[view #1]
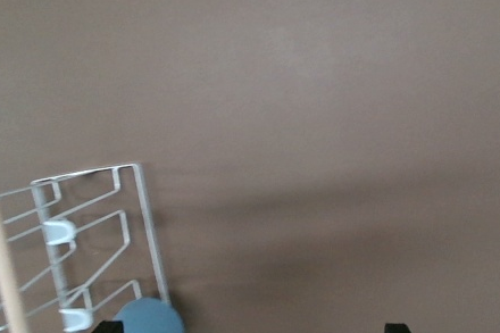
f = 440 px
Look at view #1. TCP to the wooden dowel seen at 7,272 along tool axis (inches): 7.7
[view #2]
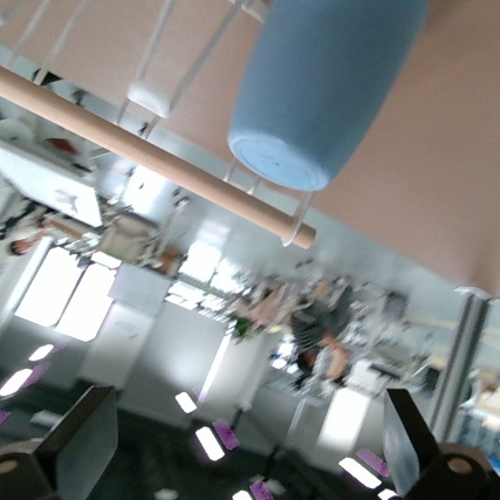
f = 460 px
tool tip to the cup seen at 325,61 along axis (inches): 2.9
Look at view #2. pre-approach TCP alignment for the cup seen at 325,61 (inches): 1.3 to the right / 5.4 up
